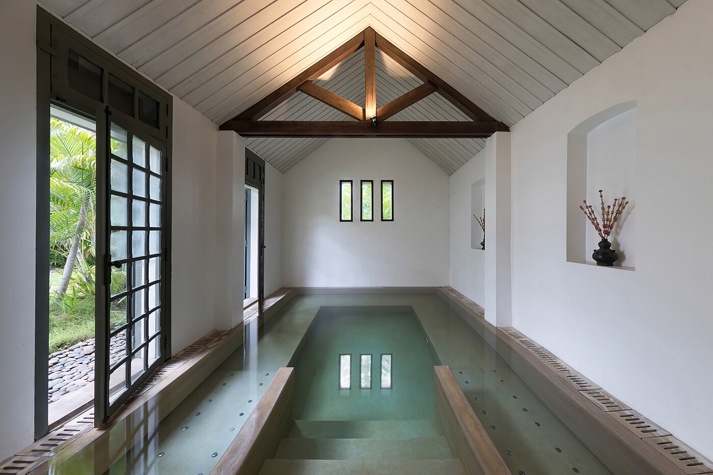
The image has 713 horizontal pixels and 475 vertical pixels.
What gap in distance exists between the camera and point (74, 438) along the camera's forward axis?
1922 mm

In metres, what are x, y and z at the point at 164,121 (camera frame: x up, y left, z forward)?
(1.06, 1.76, 3.06)

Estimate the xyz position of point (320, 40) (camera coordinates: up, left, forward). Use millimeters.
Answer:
(2210, 409, 3770)

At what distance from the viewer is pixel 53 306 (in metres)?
5.00

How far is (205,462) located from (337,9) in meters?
3.96

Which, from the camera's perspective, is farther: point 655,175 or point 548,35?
point 548,35

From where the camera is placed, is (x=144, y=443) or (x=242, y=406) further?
(x=242, y=406)

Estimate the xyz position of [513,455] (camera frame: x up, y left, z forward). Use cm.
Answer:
(-133, -95, 204)

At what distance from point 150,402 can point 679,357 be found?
3461 millimetres

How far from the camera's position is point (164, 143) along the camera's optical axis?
120 inches

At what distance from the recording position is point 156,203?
2.92m

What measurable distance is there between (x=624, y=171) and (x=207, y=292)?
4406 millimetres

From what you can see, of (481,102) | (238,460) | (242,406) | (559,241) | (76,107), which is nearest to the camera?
(238,460)

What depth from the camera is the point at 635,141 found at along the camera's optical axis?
2674mm

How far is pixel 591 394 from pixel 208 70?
4.28 meters

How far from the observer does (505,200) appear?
446cm

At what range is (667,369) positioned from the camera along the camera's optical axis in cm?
209

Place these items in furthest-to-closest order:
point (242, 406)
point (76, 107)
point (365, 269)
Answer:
point (365, 269) → point (242, 406) → point (76, 107)

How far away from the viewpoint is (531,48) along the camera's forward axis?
2.97 metres

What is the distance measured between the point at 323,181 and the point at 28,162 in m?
6.42

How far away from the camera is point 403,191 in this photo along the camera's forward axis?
8094 millimetres

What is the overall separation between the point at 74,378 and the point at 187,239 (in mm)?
1610

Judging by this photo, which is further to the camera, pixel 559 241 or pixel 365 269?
pixel 365 269
